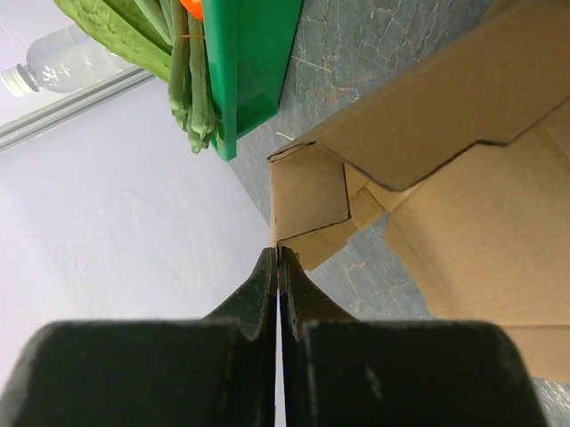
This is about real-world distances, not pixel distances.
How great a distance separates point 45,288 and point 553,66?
79.7 cm

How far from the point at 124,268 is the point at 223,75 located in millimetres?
612

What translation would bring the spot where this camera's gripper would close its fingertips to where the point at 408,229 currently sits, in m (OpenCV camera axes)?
(0.078, -0.009, 0.061)

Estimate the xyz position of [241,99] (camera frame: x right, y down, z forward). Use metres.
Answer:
(-0.027, -0.075, 0.228)

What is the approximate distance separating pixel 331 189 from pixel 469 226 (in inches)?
3.65

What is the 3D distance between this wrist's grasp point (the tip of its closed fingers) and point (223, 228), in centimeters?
59.2

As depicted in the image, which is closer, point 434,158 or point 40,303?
point 434,158

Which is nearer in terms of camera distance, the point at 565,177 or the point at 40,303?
the point at 565,177

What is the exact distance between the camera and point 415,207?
0.192m

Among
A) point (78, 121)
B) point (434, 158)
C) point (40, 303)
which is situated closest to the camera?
point (434, 158)

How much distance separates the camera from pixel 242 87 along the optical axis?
21.5 cm

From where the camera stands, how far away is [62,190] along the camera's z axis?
0.696 metres

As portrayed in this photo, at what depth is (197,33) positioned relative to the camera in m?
0.228

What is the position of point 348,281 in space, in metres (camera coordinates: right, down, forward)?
(0.075, 0.078, 0.400)

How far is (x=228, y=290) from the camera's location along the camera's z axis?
0.708 metres

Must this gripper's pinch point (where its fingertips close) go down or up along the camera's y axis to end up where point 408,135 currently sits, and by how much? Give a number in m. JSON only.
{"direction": "up", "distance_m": 0.037}

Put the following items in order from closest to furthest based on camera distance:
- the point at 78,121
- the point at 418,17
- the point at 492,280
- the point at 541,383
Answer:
the point at 418,17 < the point at 492,280 < the point at 541,383 < the point at 78,121

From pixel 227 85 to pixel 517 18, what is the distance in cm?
13.3

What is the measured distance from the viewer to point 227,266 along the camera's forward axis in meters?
0.716

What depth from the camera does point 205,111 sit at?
0.663ft

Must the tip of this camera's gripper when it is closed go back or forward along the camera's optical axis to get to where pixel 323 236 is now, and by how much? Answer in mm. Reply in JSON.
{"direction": "forward", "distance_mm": 50}

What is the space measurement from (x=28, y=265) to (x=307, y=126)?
66.6 centimetres

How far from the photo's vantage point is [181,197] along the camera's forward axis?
2.386 feet

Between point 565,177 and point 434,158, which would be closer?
point 434,158

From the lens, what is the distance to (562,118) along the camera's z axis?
0.101 metres

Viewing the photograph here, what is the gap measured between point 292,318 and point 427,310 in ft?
0.720

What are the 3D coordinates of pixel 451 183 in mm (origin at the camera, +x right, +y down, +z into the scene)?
(77, -14, 158)
